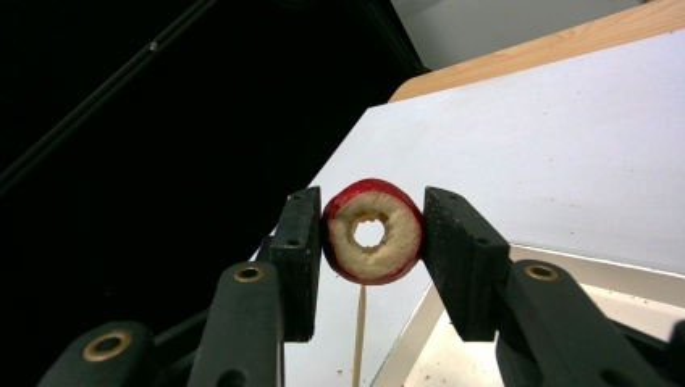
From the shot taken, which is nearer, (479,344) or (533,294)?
(533,294)

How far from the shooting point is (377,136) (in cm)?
51.8

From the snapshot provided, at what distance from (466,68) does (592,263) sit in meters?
0.389

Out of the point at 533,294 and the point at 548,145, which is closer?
the point at 533,294

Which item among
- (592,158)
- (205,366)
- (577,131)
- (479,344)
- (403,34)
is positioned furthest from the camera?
(403,34)

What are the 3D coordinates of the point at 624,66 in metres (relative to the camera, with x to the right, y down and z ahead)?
(0.231, -0.104, 0.283)

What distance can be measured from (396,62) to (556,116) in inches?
49.79

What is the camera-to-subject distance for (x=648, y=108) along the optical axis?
24.2 cm

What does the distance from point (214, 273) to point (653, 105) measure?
125.2cm

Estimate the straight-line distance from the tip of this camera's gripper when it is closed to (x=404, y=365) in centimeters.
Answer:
16.0

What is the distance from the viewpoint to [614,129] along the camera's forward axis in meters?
0.248

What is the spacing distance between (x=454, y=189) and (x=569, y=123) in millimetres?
105

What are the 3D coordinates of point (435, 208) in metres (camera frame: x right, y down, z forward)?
(0.025, 0.004, 0.092)

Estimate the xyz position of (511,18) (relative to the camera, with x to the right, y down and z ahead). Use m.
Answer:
(0.646, -0.668, 1.318)

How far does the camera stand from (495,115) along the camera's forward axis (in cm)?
35.7

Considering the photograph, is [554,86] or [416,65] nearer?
[554,86]

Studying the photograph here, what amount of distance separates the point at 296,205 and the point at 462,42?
1.611m

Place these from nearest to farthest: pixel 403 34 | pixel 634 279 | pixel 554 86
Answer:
pixel 634 279
pixel 554 86
pixel 403 34

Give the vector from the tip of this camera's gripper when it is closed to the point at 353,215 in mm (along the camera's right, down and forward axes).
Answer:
(-6, -3, -20)

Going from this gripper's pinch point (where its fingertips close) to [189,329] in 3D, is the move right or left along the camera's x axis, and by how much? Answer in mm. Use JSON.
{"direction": "left", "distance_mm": 37}

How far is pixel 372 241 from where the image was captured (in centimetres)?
35.5

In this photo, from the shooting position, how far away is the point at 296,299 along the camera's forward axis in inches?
2.92

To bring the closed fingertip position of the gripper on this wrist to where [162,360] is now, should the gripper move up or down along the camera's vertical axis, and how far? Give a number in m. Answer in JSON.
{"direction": "down", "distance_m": 0.021}

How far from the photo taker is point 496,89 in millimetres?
386

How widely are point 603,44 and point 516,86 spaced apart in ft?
0.270

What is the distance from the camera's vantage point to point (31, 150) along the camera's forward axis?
971 millimetres

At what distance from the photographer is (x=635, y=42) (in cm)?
29.3
